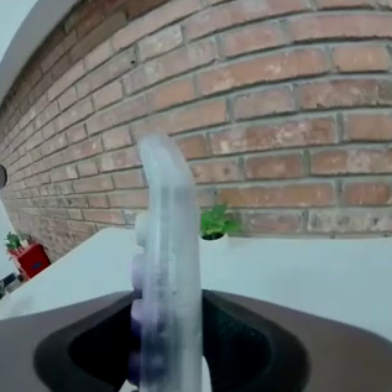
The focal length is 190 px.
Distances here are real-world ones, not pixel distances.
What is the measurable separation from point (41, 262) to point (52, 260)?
0.100 meters

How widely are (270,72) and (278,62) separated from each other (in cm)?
2.3

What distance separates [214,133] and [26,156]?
93.5 centimetres

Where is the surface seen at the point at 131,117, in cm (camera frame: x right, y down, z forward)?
(-15.0, -18.8, 40.9)

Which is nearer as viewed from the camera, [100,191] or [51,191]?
[100,191]

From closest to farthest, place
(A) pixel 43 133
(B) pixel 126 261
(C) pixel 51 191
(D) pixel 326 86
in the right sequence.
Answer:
(D) pixel 326 86 → (B) pixel 126 261 → (A) pixel 43 133 → (C) pixel 51 191

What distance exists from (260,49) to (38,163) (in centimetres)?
92.4

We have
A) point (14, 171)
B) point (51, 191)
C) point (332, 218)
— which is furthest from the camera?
point (14, 171)

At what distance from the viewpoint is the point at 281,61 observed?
266 millimetres

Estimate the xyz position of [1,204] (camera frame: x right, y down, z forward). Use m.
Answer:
(-1.897, 0.079, 1.270)

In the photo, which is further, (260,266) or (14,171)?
(14,171)

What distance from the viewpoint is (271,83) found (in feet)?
0.938

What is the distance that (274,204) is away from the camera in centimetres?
36.2

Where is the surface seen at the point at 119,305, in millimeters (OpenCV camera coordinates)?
(-35, 52, 75)

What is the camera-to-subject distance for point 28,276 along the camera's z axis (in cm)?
93.9

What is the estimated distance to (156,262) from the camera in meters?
0.083

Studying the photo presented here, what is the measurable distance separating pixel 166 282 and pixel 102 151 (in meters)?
0.505

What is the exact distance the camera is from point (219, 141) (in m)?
0.358

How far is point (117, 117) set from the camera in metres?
0.423

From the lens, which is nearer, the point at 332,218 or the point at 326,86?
the point at 326,86

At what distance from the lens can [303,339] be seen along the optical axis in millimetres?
50

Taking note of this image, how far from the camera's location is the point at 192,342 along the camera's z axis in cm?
7.4

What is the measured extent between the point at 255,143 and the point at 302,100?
11.1 cm
